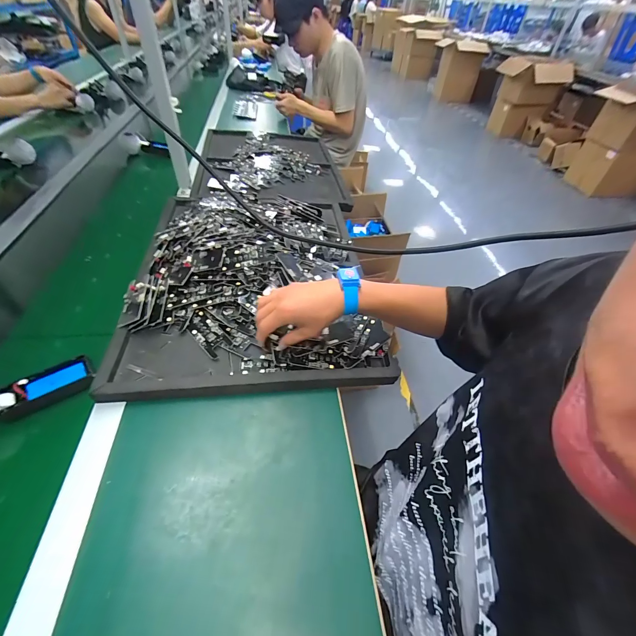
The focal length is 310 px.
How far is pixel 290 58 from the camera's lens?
87.59 inches

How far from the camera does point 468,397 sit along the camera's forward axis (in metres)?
0.337

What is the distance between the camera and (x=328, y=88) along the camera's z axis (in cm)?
127.8

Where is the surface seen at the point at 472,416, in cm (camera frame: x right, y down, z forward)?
(14.5, 9.3, 29.6)

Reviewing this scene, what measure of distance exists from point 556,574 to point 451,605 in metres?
0.126

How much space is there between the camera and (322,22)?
44.89 inches

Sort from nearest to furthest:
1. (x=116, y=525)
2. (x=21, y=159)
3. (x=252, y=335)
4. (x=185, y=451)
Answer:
1. (x=116, y=525)
2. (x=185, y=451)
3. (x=252, y=335)
4. (x=21, y=159)

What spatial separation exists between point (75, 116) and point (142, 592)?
162.4 centimetres

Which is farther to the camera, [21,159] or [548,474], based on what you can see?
[21,159]

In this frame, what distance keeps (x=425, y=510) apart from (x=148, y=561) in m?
0.286

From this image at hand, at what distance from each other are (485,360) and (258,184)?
73.3 cm

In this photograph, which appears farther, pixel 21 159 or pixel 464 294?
pixel 21 159

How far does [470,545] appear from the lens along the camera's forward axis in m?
0.238

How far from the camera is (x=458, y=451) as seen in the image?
29.5 centimetres

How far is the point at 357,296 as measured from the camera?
1.401 feet

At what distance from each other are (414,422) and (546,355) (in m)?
1.056

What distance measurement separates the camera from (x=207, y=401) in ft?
1.453

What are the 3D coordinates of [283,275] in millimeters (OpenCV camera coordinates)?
(-59, -75, 548)

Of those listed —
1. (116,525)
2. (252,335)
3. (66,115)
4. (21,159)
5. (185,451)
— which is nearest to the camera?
(116,525)

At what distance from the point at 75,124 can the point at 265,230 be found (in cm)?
123.2

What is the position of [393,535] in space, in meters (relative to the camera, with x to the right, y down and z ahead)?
(0.084, 0.241, 0.349)

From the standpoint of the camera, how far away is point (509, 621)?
0.591 ft

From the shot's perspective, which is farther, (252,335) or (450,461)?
(252,335)
